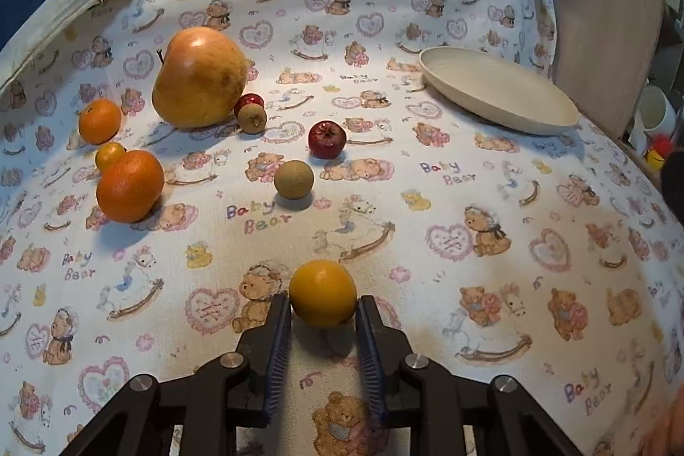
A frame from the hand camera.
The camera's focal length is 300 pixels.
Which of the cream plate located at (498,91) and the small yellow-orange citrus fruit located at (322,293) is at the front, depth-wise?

small yellow-orange citrus fruit

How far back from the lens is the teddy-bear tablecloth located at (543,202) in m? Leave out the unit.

0.176

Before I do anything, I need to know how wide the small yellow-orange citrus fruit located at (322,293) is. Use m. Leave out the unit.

0.026

